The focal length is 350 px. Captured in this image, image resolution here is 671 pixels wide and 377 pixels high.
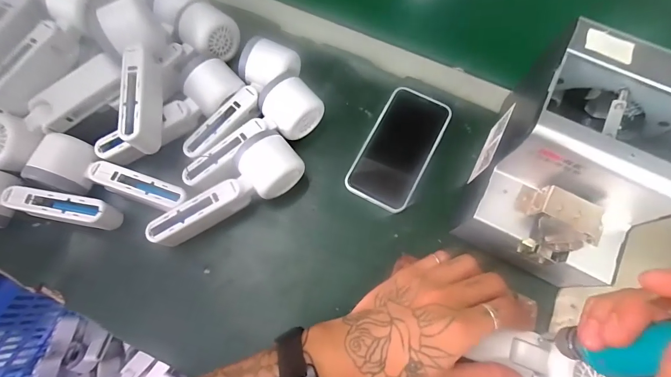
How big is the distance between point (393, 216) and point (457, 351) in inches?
6.18

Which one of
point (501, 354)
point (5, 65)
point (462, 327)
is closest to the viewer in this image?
point (462, 327)

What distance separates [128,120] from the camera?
331mm

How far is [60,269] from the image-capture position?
1.187ft

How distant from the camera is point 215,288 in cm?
37.3

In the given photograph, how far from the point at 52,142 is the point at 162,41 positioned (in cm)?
15.4

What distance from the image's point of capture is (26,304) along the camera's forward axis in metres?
0.692

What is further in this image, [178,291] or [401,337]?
[178,291]

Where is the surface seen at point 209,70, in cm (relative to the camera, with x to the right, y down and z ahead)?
(-13.6, -12.9, 38.3)

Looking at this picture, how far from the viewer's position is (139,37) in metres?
0.368

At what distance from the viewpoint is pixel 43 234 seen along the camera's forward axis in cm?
37.0

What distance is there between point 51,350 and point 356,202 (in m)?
0.813

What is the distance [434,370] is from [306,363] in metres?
0.096

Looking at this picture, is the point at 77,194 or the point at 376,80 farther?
the point at 376,80

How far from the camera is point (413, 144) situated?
40.4 cm

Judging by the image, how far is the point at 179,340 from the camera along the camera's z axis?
0.360 meters

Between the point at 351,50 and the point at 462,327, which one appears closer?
the point at 462,327

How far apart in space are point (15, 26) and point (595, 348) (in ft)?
1.864

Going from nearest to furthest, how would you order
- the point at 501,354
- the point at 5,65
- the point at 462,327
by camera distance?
the point at 462,327 → the point at 501,354 → the point at 5,65

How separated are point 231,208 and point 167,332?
142 mm

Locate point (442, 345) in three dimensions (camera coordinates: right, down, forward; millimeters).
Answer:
(78, 115, 257)

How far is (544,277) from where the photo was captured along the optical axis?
1.138 ft

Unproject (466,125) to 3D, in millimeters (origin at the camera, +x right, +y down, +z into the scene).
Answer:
(156, -75, 421)
